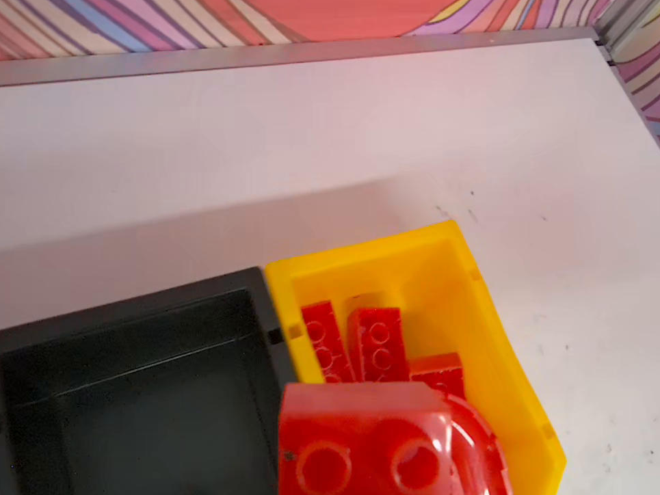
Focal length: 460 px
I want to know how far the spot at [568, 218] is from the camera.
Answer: I'd estimate 0.414 meters.
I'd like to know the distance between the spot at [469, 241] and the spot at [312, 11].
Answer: Roughly 0.231 meters in a straight line.
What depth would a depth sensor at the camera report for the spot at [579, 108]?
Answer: The spot at [579, 108] sits about 0.485 meters away.
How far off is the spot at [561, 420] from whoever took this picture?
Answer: Somewhere near 0.324 meters.
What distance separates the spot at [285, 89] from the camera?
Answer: The spot at [285, 89] sits about 0.391 meters away.
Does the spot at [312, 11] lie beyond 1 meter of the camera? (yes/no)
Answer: no
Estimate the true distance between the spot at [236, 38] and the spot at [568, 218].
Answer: ~0.330 meters
